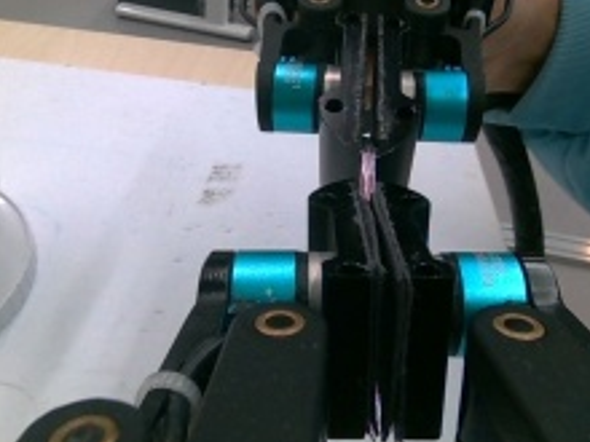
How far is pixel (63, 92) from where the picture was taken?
Roughly 50.5 cm
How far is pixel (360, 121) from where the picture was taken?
Roughly 15.5 cm
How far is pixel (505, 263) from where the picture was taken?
Roughly 8.7 cm
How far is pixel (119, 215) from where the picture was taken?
Roughly 39.8 cm
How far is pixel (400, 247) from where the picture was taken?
Roughly 9.0 cm
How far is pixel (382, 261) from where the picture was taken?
Roughly 8.8 cm
